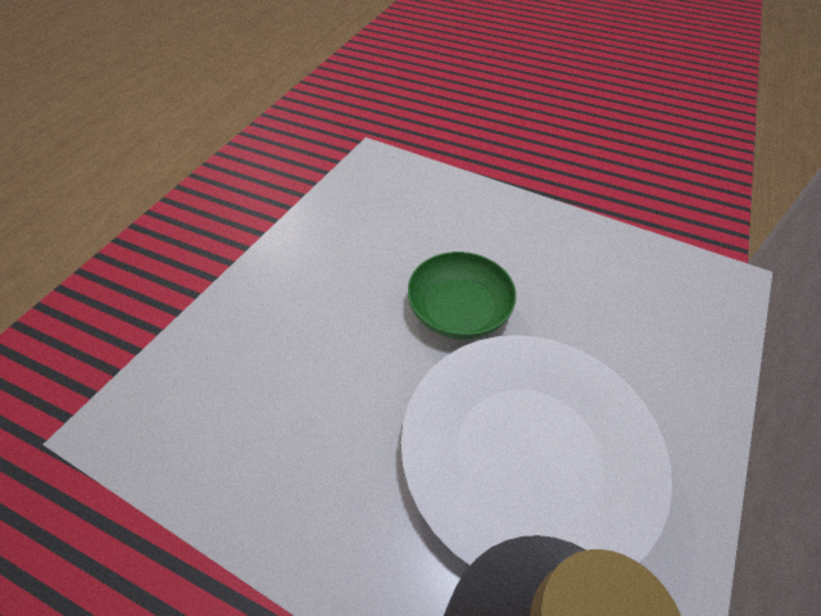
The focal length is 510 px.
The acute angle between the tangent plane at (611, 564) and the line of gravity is 90 degrees.
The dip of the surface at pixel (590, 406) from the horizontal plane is 26 degrees.
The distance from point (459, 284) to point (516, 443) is 14 centimeters.
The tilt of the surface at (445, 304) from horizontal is 0 degrees.
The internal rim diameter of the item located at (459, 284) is 8 centimeters.
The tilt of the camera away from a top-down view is 39 degrees.
